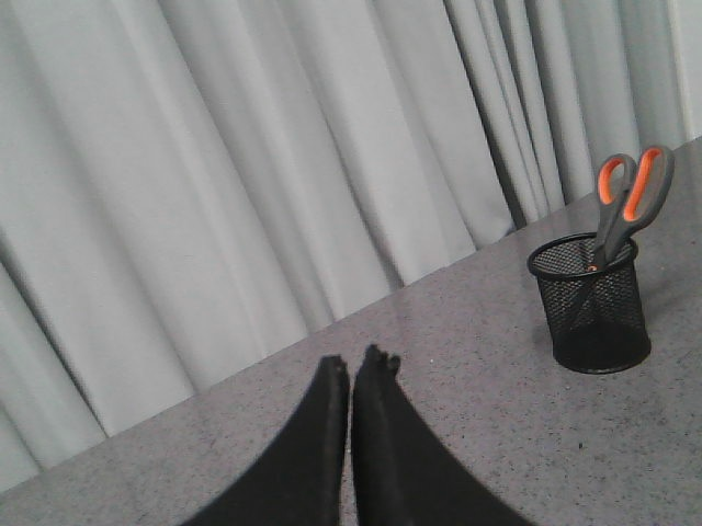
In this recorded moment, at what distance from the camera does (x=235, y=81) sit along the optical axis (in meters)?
0.656

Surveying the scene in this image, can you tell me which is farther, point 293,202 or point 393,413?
point 293,202

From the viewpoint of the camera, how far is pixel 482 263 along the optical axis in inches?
29.80

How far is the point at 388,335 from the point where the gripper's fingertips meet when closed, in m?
0.538

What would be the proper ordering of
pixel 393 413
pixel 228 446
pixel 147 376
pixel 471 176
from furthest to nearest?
pixel 471 176
pixel 147 376
pixel 228 446
pixel 393 413

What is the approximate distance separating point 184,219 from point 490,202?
470 mm

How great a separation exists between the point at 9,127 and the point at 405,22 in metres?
0.501

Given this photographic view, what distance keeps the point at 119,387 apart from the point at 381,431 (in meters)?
0.614

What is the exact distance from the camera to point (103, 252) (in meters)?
0.595

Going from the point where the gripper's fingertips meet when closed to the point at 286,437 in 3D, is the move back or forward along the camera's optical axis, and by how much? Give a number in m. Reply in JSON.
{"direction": "back", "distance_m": 0.036}

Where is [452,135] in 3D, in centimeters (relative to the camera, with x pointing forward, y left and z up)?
(81.1, -15.1, 15.9)

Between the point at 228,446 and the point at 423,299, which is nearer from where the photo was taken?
the point at 228,446

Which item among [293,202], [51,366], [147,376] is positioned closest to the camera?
[51,366]

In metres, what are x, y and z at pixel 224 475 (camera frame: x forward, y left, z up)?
(0.495, 0.116, -0.213)

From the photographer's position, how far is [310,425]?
0.083m

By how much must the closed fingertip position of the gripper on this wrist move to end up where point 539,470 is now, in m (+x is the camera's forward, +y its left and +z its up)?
(0.272, -0.134, -0.130)

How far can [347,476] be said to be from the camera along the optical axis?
106mm

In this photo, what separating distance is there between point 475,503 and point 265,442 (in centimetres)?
49.5

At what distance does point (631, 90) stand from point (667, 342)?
59.4 cm

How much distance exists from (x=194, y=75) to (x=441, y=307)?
40.6cm

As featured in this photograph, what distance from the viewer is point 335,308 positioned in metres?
0.728

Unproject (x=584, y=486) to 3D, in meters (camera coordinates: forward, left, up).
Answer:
(0.364, -0.155, -0.163)

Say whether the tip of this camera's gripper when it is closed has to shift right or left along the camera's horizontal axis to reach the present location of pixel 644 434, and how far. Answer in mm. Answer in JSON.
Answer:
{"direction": "right", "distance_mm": 209}

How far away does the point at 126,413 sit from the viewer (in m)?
0.626

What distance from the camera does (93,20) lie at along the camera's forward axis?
585mm

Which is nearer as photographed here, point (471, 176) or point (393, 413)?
point (393, 413)

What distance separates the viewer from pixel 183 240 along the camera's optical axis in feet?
2.122
